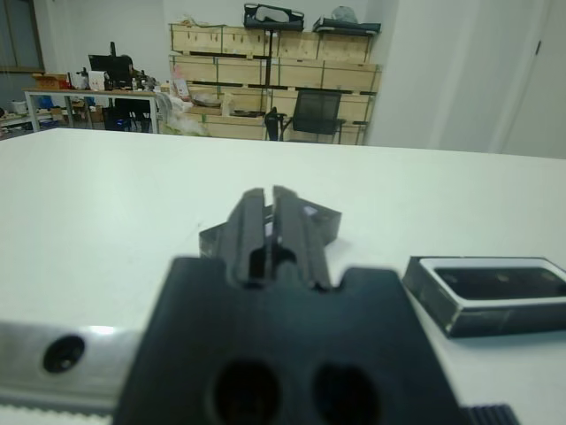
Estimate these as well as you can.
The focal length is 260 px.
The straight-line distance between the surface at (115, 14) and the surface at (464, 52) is 363.8cm.
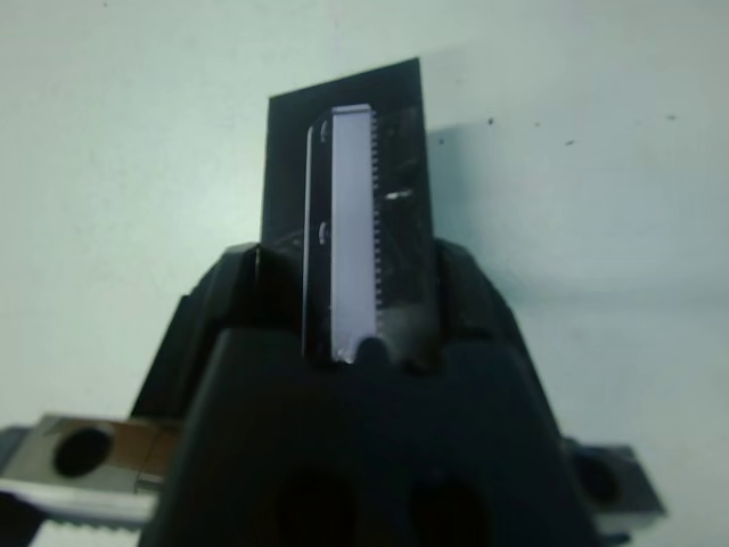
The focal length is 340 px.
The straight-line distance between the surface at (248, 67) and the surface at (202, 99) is 3.2cm.
